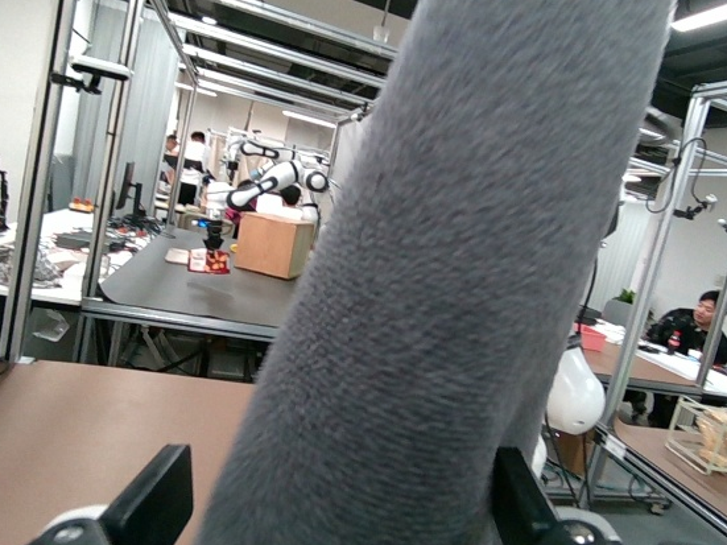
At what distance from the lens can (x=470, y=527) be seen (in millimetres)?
125

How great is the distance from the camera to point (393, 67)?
119 millimetres

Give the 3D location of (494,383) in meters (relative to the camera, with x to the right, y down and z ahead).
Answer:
(0.031, 0.026, 0.119)

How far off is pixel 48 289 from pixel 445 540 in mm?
1957

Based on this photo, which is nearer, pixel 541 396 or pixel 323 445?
pixel 323 445

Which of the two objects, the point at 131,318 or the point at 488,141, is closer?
the point at 488,141

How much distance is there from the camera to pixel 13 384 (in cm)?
116.4

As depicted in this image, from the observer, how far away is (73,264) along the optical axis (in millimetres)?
2126

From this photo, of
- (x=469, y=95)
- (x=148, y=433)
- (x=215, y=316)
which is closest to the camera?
(x=469, y=95)

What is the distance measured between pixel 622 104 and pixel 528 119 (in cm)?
2.5

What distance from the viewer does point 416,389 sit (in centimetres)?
11.4

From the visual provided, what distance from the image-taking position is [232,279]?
265.6 centimetres

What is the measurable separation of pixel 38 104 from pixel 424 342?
4.189 ft

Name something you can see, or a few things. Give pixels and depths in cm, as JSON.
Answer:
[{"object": "grey towel", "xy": [466, 271], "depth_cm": 11.3}]

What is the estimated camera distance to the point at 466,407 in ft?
0.39

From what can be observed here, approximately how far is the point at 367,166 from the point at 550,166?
0.136 ft

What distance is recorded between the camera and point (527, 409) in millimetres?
135

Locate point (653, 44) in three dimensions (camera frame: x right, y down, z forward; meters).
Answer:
(0.069, -0.054, 0.117)
